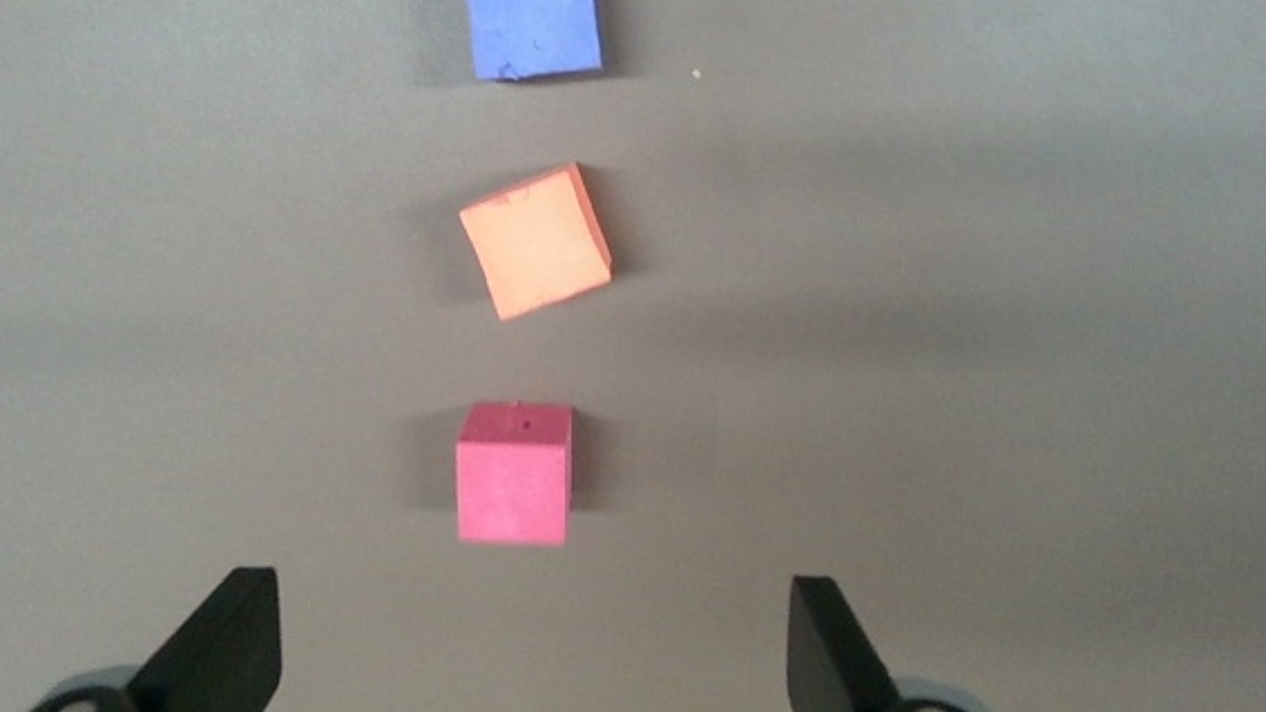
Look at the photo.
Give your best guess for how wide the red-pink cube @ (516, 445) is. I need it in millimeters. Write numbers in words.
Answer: sixty-three millimetres
